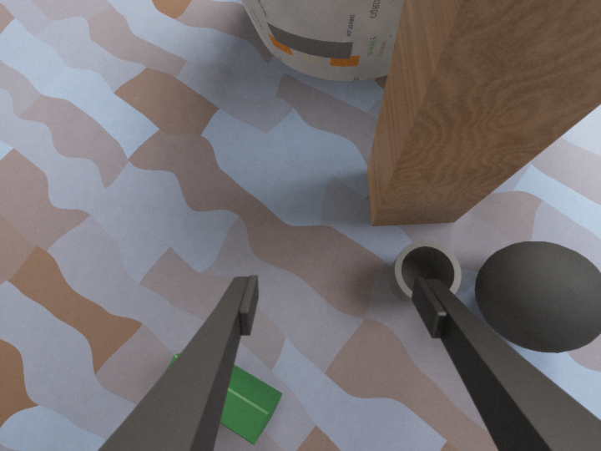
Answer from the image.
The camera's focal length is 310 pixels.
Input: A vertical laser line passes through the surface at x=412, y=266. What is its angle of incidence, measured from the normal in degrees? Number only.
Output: 0
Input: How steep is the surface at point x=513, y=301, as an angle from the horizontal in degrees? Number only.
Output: 50
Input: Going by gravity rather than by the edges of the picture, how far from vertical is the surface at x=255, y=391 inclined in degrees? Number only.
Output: 0
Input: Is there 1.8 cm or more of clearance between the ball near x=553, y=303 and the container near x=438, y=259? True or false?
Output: False.
